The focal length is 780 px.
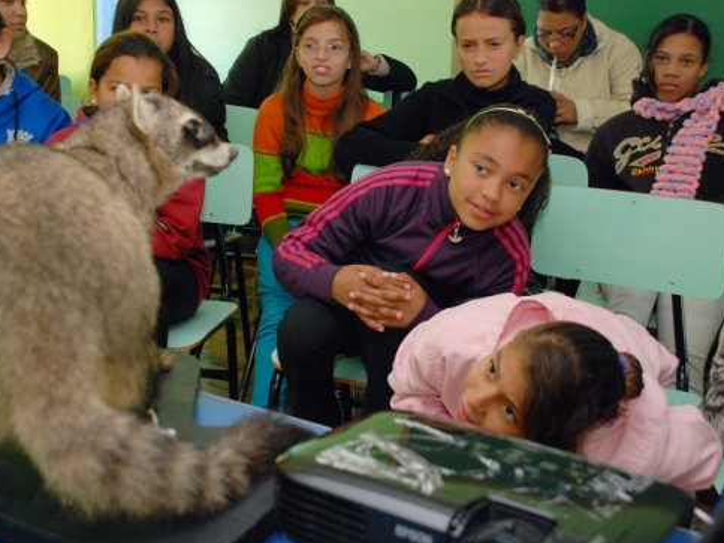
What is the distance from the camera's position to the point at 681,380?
67.2 inches

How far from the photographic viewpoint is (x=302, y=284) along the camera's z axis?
1.57m

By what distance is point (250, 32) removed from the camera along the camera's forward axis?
464cm

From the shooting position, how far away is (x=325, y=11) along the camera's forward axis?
96.6 inches

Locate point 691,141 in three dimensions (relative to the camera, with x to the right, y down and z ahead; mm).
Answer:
(990, -391, 2371)

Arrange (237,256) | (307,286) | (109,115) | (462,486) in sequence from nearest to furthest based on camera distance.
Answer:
(462,486), (109,115), (307,286), (237,256)

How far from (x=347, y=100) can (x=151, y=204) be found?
1.70 meters

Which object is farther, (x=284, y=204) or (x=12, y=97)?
(x=284, y=204)

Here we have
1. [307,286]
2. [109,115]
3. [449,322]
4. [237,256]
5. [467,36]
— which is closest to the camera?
[109,115]

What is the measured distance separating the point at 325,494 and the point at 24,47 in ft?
8.32

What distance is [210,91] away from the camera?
2626 millimetres

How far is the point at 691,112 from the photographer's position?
244 centimetres

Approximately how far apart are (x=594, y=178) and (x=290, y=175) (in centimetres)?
97

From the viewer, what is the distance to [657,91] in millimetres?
2521

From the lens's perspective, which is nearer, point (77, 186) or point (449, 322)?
point (77, 186)

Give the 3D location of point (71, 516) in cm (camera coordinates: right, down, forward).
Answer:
(-25, 21, 66)

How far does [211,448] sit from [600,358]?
1.50 ft

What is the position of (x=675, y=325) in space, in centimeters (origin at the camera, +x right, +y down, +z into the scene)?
(71, 12, 180)

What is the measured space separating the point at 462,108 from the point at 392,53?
234 cm

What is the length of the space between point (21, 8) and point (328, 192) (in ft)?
4.07

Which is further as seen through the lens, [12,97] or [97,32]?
[97,32]

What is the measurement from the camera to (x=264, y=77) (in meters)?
3.24

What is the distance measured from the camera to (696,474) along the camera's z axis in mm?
984
